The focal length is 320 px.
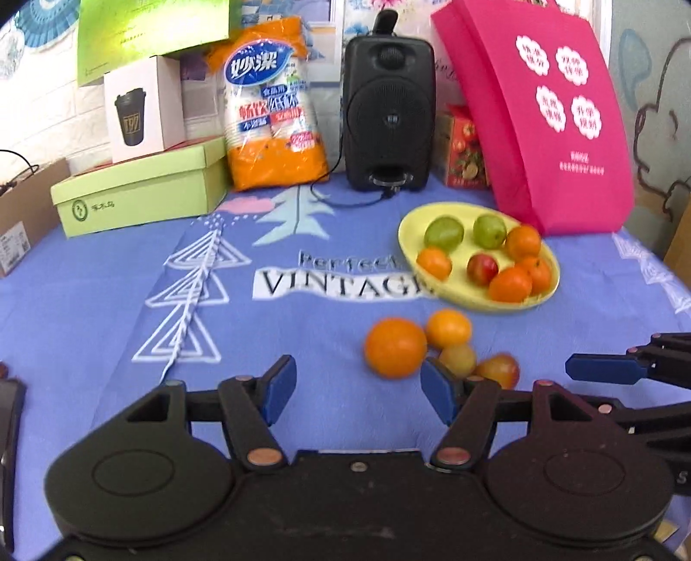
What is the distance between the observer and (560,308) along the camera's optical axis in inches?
10.90

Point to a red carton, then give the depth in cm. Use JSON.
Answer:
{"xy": [464, 151], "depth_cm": 44.0}

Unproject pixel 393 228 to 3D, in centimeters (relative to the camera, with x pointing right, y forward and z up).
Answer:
(4.3, 37.7, 6.7)

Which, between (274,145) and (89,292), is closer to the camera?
(89,292)

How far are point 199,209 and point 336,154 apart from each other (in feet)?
0.839

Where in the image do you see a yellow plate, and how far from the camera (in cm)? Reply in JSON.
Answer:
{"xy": [413, 225], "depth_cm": 35.6}

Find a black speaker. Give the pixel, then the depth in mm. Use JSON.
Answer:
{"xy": [389, 104], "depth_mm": 380}

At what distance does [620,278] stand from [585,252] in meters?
0.065

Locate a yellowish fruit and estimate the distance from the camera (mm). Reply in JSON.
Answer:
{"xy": [458, 359], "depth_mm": 206}

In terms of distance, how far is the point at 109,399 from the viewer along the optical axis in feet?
0.570

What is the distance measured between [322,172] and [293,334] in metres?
0.302

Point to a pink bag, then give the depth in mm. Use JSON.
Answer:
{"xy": [553, 121], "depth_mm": 359}

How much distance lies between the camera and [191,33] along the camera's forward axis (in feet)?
0.970

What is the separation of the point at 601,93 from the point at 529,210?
0.325m

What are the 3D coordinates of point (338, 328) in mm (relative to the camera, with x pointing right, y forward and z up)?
(-15, 251, -34)

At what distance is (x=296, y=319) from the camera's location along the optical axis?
10.00 inches

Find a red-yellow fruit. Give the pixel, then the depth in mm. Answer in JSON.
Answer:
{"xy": [499, 371], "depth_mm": 192}

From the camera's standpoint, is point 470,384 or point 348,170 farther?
point 348,170

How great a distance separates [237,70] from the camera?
0.358m

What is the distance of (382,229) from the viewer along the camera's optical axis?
374 mm

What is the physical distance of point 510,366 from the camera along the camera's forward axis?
0.194 meters

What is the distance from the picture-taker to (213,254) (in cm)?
32.8

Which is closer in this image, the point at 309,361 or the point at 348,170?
the point at 309,361
